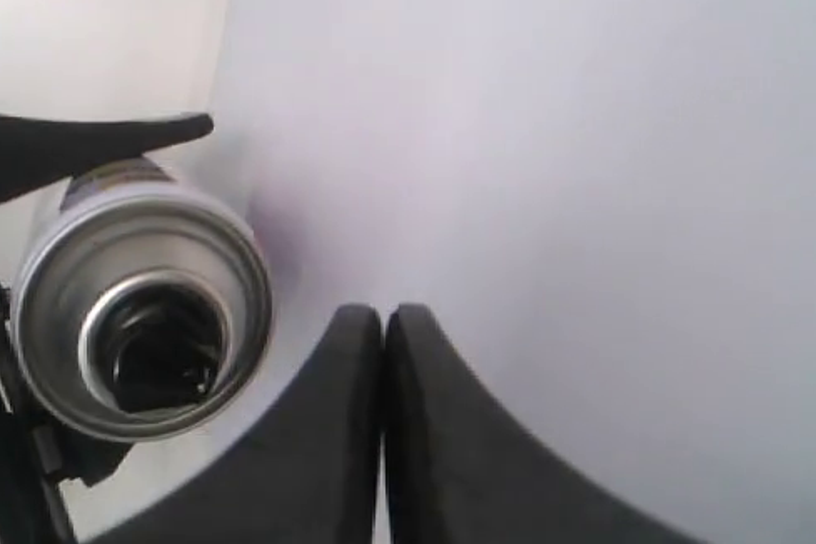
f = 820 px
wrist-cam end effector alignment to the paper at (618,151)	2.2 inches to the right / 0.5 inches up.
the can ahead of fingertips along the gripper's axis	3.5 inches.
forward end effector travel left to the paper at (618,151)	3.1 inches.
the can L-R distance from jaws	2.3 inches to the left.
